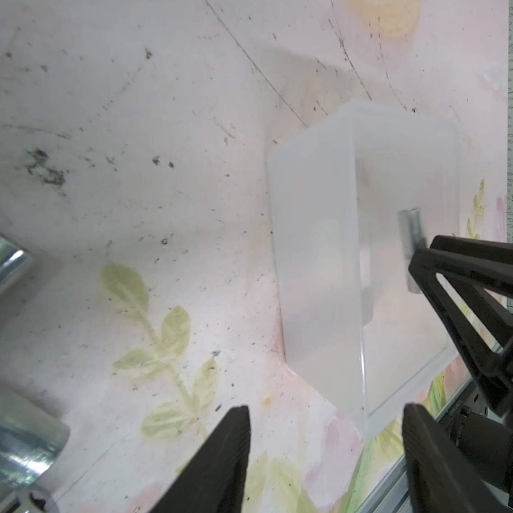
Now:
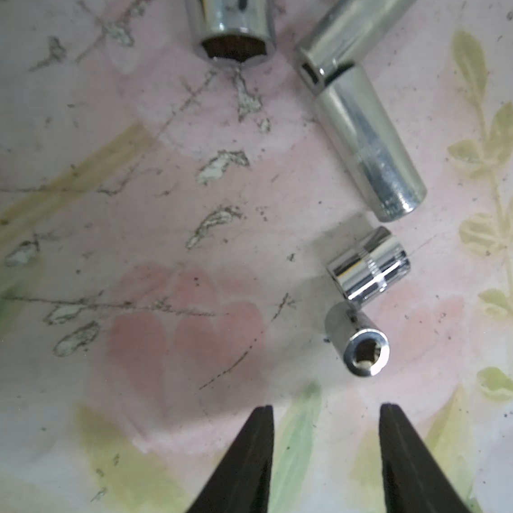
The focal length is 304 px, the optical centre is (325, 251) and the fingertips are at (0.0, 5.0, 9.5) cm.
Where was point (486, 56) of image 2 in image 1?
[144, 277]
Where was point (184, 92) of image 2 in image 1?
out of view
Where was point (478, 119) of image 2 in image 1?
[146, 328]
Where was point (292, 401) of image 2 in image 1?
out of view
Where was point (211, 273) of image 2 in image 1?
out of view
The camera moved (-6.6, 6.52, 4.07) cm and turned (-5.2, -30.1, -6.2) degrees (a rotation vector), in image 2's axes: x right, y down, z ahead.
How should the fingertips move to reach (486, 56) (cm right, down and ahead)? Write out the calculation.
In image 1: (144, 277)
Lens distortion: small
Corrected for the turn = (144, 277) rotated by (5.2, 30.1, 6.2) degrees = (321, 238)
Disparity in y = 238 − 56 = 182 px
Pixels from centre = 238 − 251 = -13 px
Depth = (focal length × move down − pixels from centre × move ahead) ÷ disparity = (304 × 6.52 − (-13) × 4.07) ÷ 182 = (1982.08 − (-52.91)) ÷ 182 = 2034.99 ÷ 182 = 11.2 cm
Right of the camera ≈ 5.9 cm
Down from the camera ≈ -6.7 cm
Offset = (right, down, depth) − fingertips = (5.9, -6.7, 11.2) − (0.0, 5.0, 9.5) = (5.9, -11.7, 1.7) cm
Is that point where the fingertips would close? no
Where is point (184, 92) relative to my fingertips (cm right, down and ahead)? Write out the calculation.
In image 1: out of view, so can't triangulate
Depth ≈ 9.8 cm
Right of the camera ≈ -4.5 cm
Down from the camera ≈ -4.8 cm
Offset = (right, down, depth) − fingertips = (-4.5, -4.8, 9.8) − (0.0, 5.0, 9.5) = (-4.5, -9.8, 0.3) cm
Is that point where the fingertips would close? no
